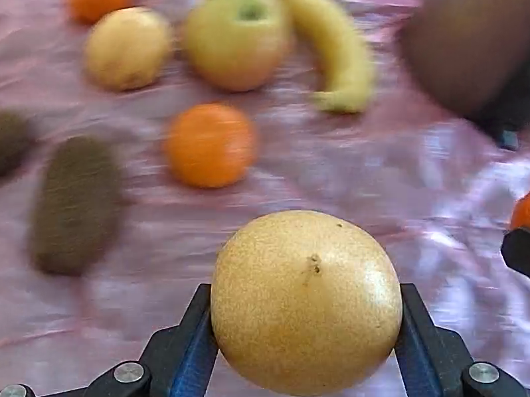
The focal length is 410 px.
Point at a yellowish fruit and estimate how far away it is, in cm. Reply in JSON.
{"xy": [306, 293], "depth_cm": 8.6}
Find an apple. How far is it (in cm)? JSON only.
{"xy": [236, 33], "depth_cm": 22.6}
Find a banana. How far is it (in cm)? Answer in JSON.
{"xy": [321, 21], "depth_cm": 27.7}
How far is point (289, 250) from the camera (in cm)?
9.2
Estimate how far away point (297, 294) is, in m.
0.086
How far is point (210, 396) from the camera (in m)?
0.151
